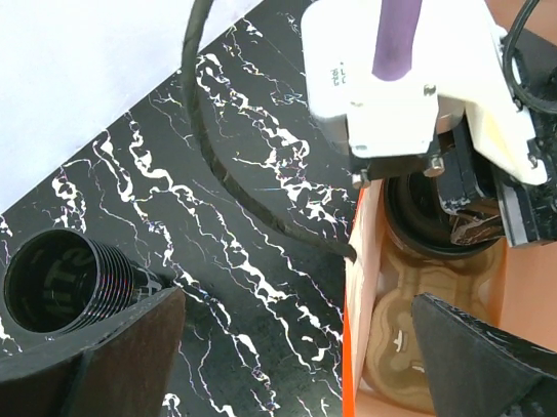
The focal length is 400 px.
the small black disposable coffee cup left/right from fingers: 9.0 inches to the left
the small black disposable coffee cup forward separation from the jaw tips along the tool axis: 5.6 inches
